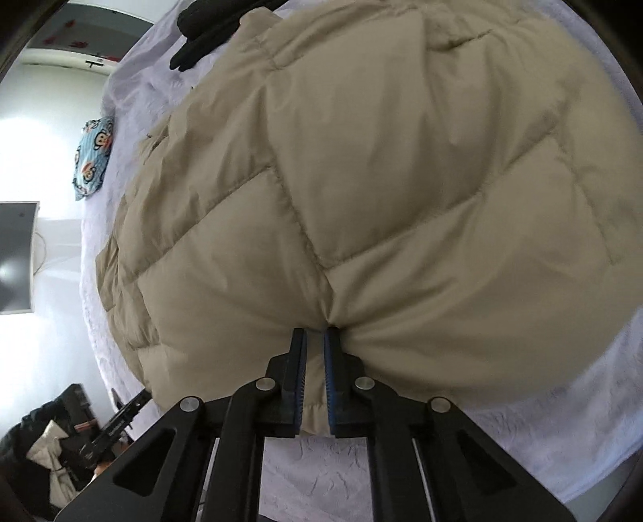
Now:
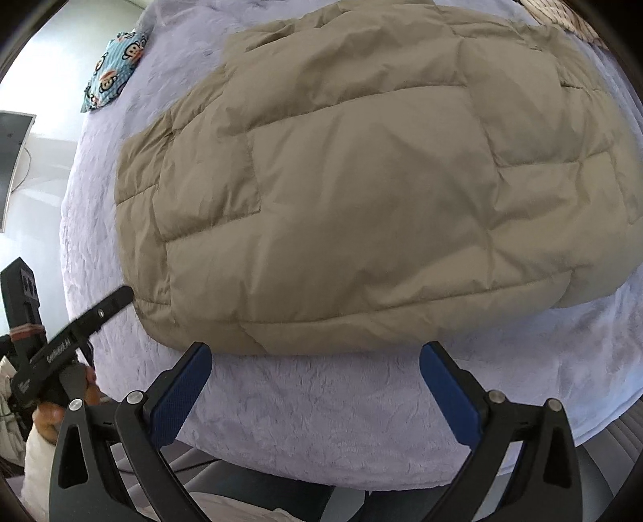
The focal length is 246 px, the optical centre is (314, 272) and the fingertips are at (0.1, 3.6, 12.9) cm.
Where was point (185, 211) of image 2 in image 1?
[131, 336]
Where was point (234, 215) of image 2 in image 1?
[152, 343]
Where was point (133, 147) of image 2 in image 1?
[102, 264]
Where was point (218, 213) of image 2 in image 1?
[145, 341]
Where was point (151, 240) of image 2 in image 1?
[126, 345]
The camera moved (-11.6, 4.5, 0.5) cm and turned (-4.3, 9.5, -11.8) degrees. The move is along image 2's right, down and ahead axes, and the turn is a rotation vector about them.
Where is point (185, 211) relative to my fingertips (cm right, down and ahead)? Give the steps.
In image 1: (131, 336)
Lens distortion: too large to triangulate
Depth by eye ≈ 14.3 cm
Right of the camera ≈ -8.6 cm
Down from the camera ≈ -4.1 cm
Offset = (right, down, depth) - fingertips = (-8.6, -4.1, 14.3) - (0.1, 3.6, 12.9) = (-8.7, -7.7, 1.4) cm
Would the fingertips close on that exact spot? no
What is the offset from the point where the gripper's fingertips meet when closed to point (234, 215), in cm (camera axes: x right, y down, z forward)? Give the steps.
In image 1: (152, 343)
Lens distortion: too large to triangulate
Depth by eye ≈ 12.9 cm
Right of the camera ≈ -4.5 cm
Down from the camera ≈ -3.2 cm
Offset = (right, down, depth) - fingertips = (-4.5, -3.2, 12.9) - (0.1, 3.6, 12.9) = (-4.6, -6.8, 0.0) cm
Would the fingertips close on that exact spot? no
